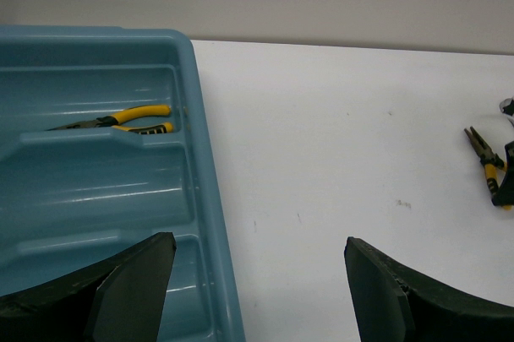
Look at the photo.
Query: What's the range from the camera to the blue tray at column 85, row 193 in cm? Leave out the unit.
Result: 39.7
Query: Do we move right or left to line up with the blue tray?
Result: left
Query: Work out how far the yellow-handled pliers at column 162, row 110 is from the camera's viewpoint. In cm, please. Leave out the unit.
Result: 45.4
Query: hmm, the yellow-handled pliers at column 162, row 110... left of my hand or right?
Result: left
